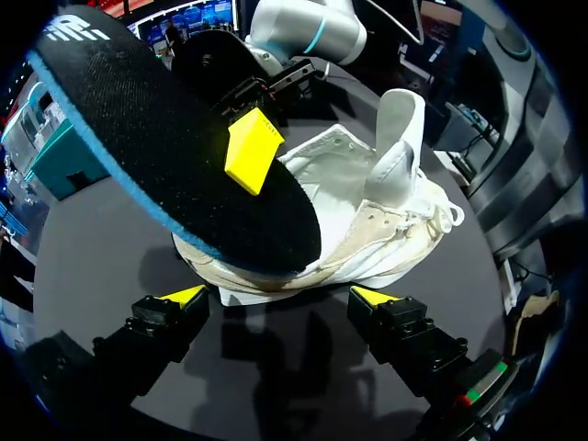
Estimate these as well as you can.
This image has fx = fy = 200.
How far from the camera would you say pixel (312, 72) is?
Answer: 11.9 centimetres from the camera.
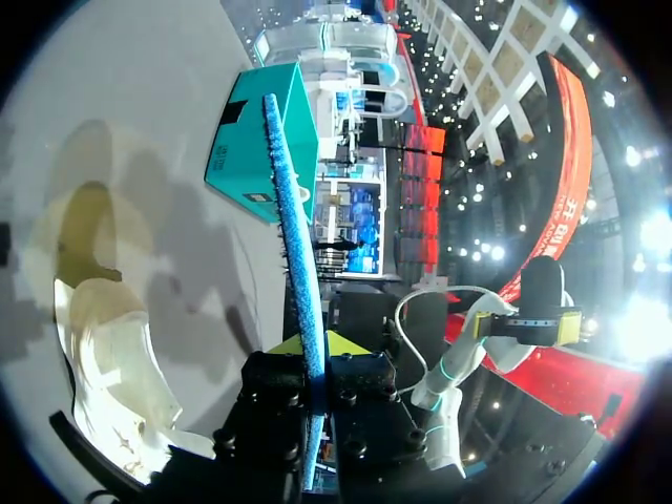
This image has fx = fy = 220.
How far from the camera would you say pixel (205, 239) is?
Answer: 37.0 centimetres from the camera.
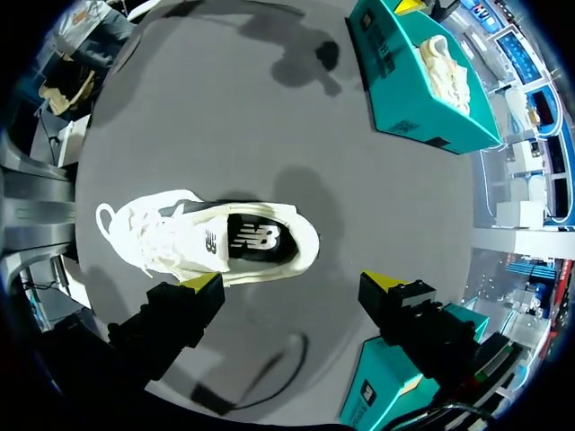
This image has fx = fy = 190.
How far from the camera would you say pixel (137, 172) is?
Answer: 23.2 centimetres from the camera.
